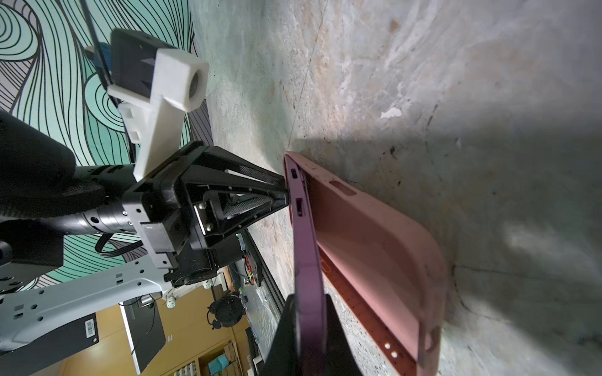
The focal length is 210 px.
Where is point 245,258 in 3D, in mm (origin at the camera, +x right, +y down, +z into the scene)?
(-137, 149, 459)

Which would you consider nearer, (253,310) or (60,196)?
(60,196)

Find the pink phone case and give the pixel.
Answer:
(375, 234)

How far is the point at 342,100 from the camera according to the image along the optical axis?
12.4 centimetres

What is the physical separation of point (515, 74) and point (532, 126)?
15mm

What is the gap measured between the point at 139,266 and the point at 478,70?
0.49 meters

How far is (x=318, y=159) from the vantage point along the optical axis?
15.8 centimetres

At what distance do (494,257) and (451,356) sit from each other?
0.06m

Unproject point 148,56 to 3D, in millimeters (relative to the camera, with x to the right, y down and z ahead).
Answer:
(-96, -71, 125)

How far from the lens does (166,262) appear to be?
159mm

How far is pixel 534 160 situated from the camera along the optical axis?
6.2 cm

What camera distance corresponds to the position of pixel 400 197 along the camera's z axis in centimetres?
10.4

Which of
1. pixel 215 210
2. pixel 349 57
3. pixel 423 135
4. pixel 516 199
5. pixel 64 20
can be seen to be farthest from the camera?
pixel 64 20

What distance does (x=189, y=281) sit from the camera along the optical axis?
392 mm

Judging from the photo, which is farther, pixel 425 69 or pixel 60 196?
pixel 60 196

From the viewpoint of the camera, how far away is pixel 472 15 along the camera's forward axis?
6.6 centimetres

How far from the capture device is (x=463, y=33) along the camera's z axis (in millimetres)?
69

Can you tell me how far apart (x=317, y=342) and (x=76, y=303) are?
1.476 feet
